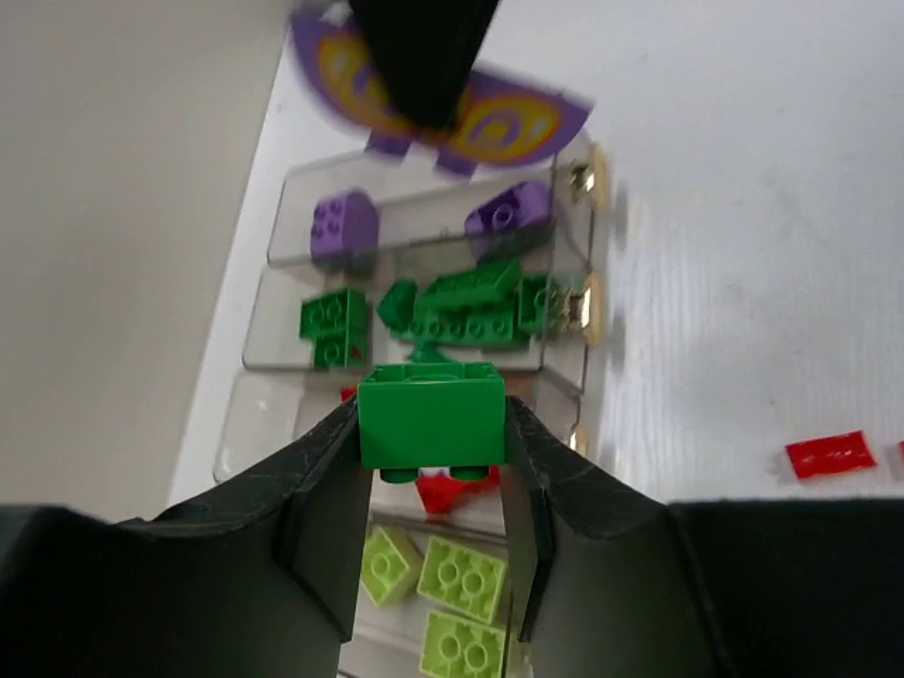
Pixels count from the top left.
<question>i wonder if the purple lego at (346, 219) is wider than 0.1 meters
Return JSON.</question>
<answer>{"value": false}</answer>
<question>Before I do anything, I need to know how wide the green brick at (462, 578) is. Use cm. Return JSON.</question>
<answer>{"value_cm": 3.2}</answer>
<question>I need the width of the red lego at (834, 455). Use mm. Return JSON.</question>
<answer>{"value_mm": 16}</answer>
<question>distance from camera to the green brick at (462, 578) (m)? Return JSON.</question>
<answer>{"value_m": 0.297}</answer>
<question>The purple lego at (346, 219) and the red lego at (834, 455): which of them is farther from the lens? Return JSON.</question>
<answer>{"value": "purple lego"}</answer>
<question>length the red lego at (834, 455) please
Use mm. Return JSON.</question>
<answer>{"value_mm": 32}</answer>
